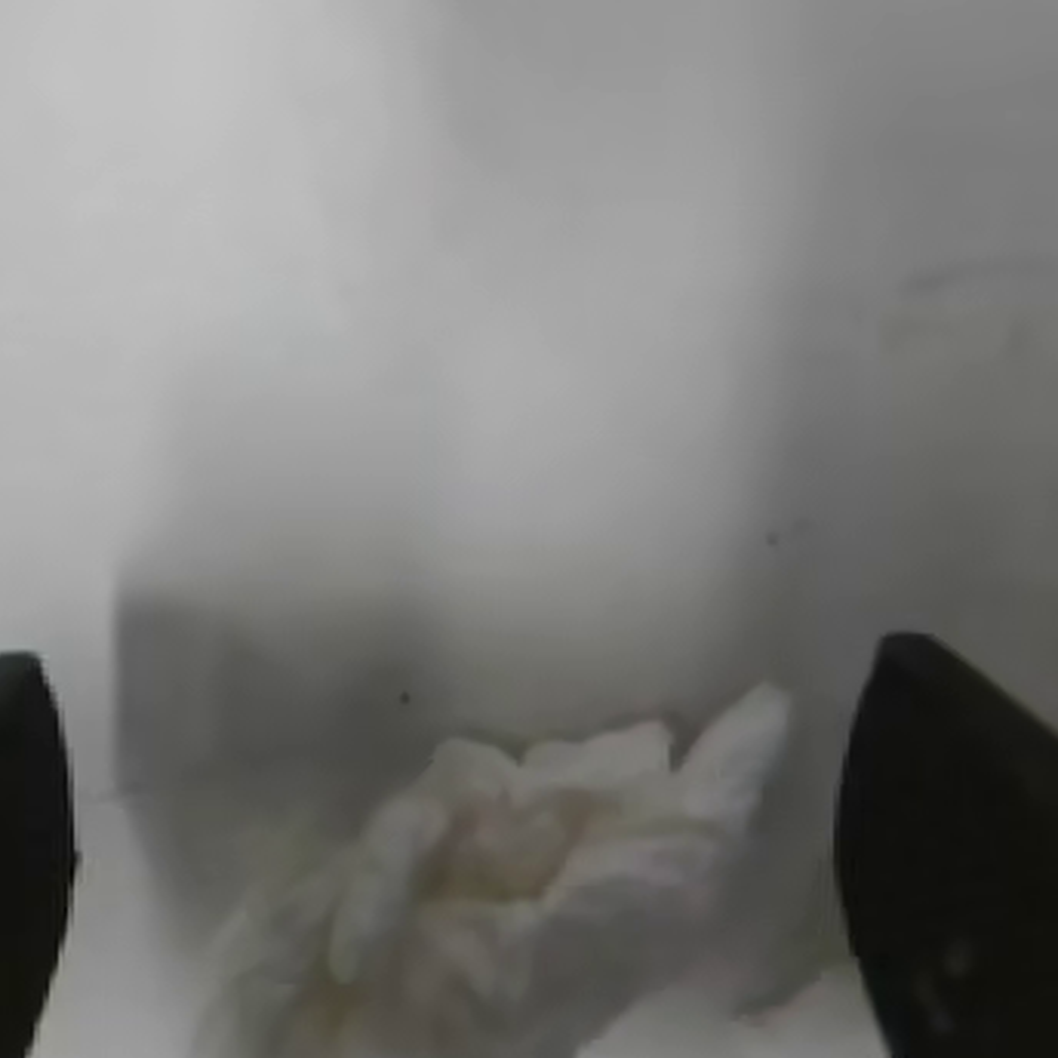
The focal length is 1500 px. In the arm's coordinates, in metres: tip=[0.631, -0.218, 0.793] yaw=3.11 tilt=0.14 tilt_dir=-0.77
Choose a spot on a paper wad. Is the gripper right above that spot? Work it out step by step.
Paper wad: at (484, 930)
Going straight down, the gripper lands at: (466, 733)
Error right in the image ≈ 0.002 m
Error up in the image ≈ -0.015 m
Image right, in the arm's axes = (cos(yaw), sin(yaw)) = (cos(3.11), sin(3.11)) = (-1.000, 0.032)
Image up, in the arm's axes = (-sin(yaw), cos(yaw)) = (-0.032, -1.000)
Move = error right · image right + error up · image up = 0.002 · (-1.000, 0.032) + (-0.015) · (-0.032, -1.000) = (-0.002, 0.015) m
Goal = tip + move = (0.631, -0.218) + (-0.002, 0.015) = (0.629, -0.203) m
Length of the move = √((-0.002)² + 0.015²) = 0.015 m
Lined up (within 0.02 m)? 0.015 < 0.02, so yes
